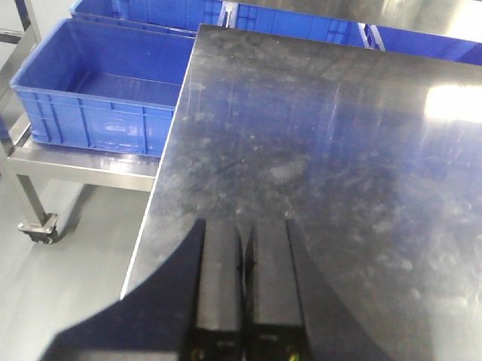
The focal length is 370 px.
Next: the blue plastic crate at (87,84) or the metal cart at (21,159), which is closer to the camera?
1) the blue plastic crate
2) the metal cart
2
